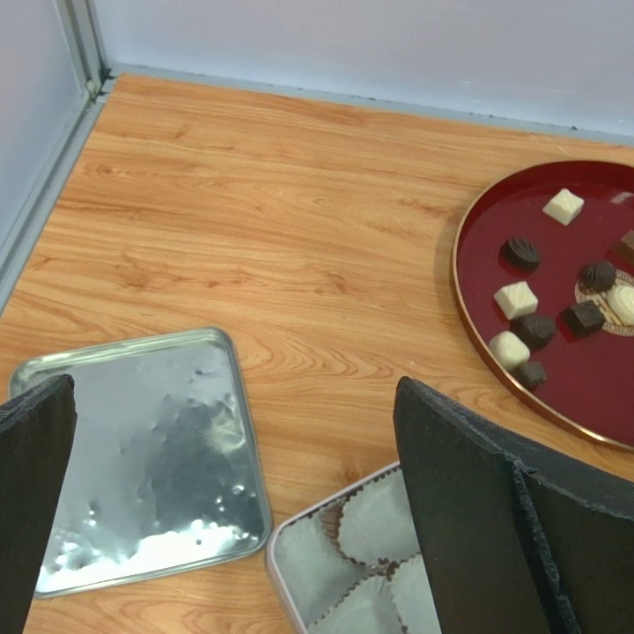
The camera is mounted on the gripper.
Give me the side offset to the chocolate near (535, 328), measured from the fingertips. Give it in mm. A rough figure will do. Leave out the unit. Count right as positive.
+249
How close are the fingertips to the red plate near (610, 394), distance-wise in mm? A rough figure will do. Leave out the unit.
439
How far ahead of the fingertips is the chocolate near (535, 328), measured along the gripper's pointing direction in mm? A rough figure will do. Leave out the unit.
222
